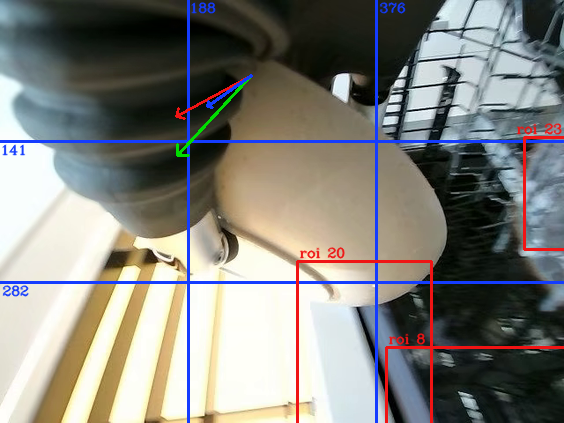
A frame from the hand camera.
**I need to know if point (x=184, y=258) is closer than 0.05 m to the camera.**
no

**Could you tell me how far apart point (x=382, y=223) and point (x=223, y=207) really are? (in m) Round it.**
about 0.06 m

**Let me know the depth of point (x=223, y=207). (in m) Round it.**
about 0.10 m

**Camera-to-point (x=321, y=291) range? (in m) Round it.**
about 0.12 m

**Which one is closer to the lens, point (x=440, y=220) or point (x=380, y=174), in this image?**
point (x=380, y=174)

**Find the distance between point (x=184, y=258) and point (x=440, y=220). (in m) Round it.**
about 0.11 m

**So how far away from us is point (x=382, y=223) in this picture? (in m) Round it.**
about 0.11 m

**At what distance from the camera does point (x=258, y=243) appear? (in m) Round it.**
about 0.11 m

